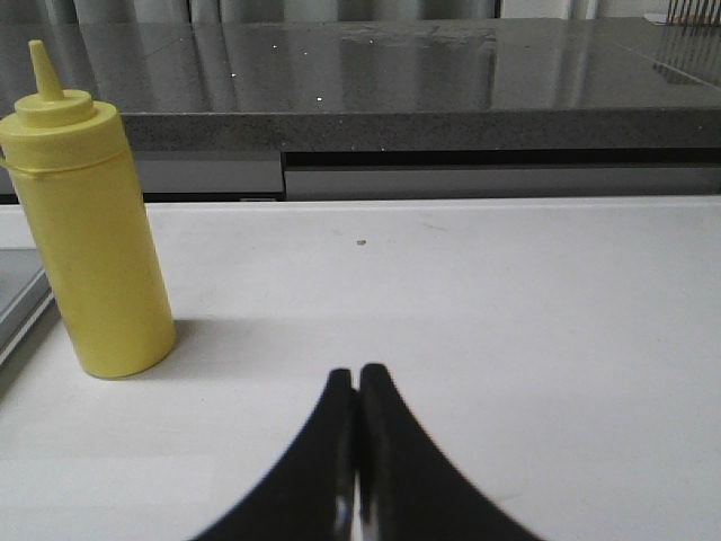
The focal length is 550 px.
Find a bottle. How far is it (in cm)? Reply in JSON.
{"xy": [88, 227], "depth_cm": 31.0}
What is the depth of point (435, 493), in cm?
7.0
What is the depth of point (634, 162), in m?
0.58
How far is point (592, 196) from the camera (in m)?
0.59
